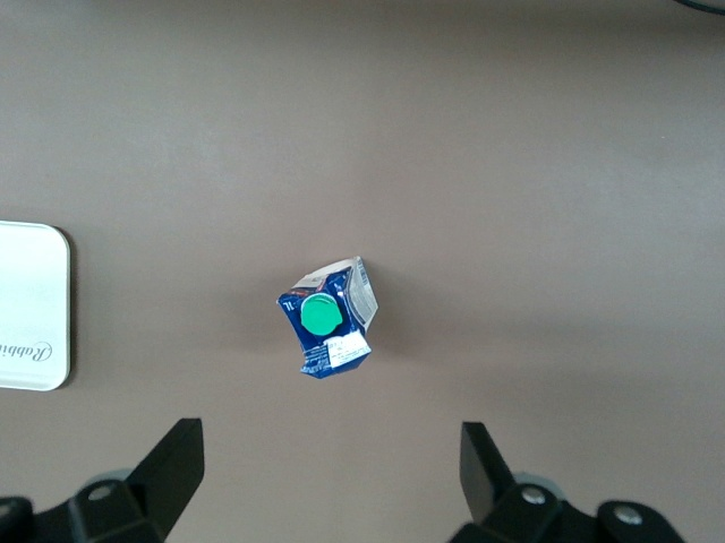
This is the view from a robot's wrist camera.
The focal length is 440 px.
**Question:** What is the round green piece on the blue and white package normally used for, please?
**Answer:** It is a cap, normally used to open and close the package.

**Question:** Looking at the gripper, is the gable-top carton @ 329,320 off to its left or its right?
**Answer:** left

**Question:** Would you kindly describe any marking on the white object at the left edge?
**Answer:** It has dark, cursive-style lettering with a small logo next to it.

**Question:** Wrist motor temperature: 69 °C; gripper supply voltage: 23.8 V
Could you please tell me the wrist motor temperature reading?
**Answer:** The wrist motor temperature is 69 °C.

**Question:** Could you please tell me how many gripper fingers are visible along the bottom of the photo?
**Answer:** There are two gripper fingers visible.

